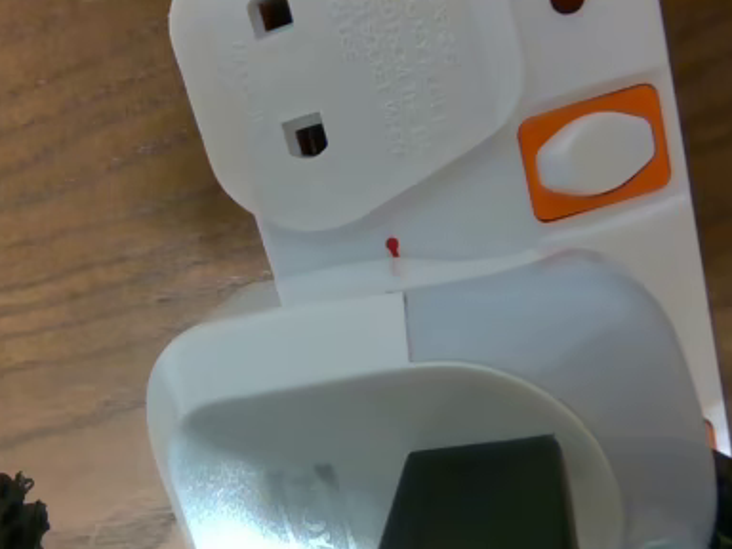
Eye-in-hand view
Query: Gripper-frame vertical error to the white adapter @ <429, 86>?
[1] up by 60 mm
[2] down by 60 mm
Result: [1] up by 60 mm
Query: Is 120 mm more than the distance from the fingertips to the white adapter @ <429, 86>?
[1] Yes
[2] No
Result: [1] Yes
